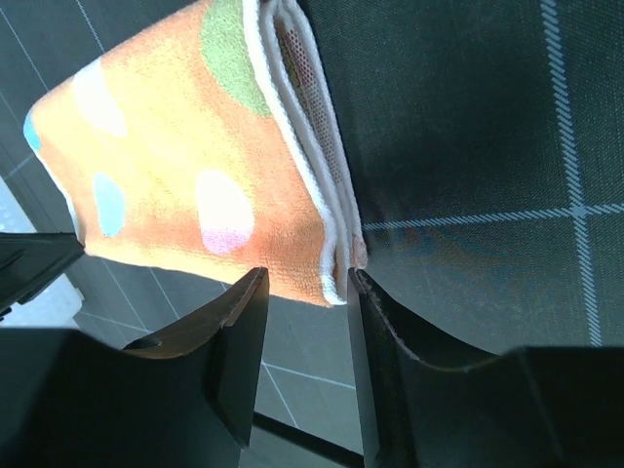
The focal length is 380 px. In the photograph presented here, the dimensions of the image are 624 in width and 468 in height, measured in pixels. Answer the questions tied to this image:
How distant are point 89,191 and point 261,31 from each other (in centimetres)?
21.6

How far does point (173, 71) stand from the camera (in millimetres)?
152

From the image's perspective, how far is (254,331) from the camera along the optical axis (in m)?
0.115

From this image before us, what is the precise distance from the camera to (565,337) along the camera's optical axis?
0.135 meters

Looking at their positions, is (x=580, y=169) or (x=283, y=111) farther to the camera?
(x=283, y=111)

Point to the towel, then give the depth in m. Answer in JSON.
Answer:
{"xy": [195, 185], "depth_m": 0.196}

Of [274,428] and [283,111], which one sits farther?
[274,428]

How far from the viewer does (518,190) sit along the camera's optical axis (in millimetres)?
121

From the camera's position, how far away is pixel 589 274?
12.0 centimetres

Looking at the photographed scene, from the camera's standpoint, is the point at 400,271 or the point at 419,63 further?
the point at 400,271

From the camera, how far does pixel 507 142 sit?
0.381ft

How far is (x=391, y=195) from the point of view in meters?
0.151

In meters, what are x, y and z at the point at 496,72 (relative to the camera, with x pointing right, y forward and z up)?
(0.053, 0.109, 0.046)

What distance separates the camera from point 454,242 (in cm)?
14.3

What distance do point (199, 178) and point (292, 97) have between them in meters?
0.081

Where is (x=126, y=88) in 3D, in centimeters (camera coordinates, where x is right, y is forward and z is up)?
(-8.8, 17.7, 6.8)

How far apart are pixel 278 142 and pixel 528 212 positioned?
89 mm

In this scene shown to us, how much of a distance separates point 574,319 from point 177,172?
0.608 ft
